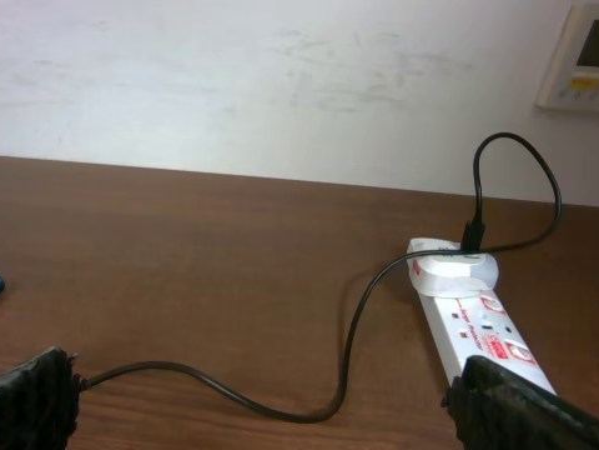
[request] Tell me: point (441, 236) or point (493, 316), which is nearer the camera?
[reply] point (493, 316)
[request] Tell me: point (293, 250) or point (371, 126), which is nearer the camera?
[reply] point (293, 250)
[request] Tell me: point (439, 423) or point (189, 181), which is nearer the camera?
[reply] point (439, 423)
